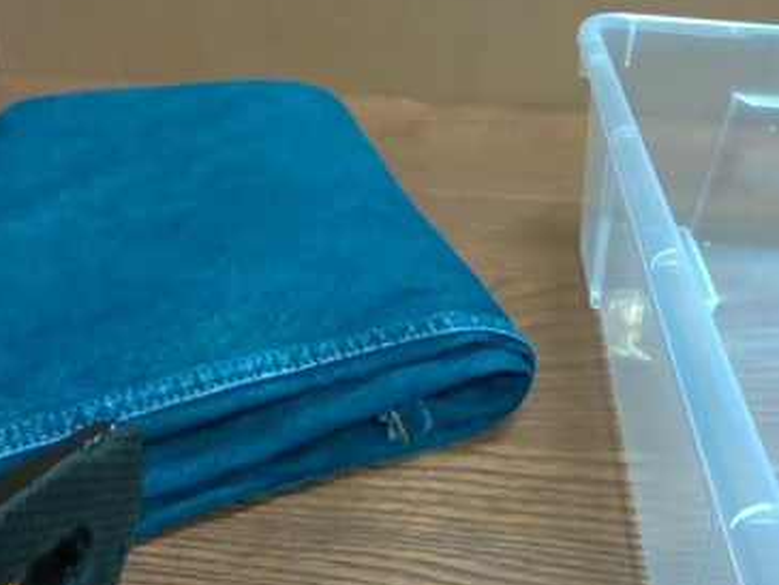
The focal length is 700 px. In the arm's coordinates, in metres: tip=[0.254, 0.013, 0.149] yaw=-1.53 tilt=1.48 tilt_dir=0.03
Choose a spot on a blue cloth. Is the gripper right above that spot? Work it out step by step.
Blue cloth: at (210, 292)
Going straight down, the gripper lands: below the picture
Error right in the picture ≈ -0.099 m
Error up in the picture ≈ 0.159 m
Picture right, in the arm's axes = (cos(yaw), sin(yaw)) = (cos(-1.53), sin(-1.53)) = (0.041, -0.999)
Picture up, in the arm's axes = (-sin(yaw), cos(yaw)) = (0.999, 0.041)
Move = error right * picture right + error up * picture up = -0.099 * (0.041, -0.999) + 0.159 * (0.999, 0.041) = (0.155, 0.105) m
Target = tip + move = (0.254, 0.013) + (0.155, 0.105) = (0.409, 0.118) m
Distance to move = sqrt(0.155^2 + 0.105^2) = 0.187 m
Lined up (within 0.02 m)? 0.187 >= 0.02, so no
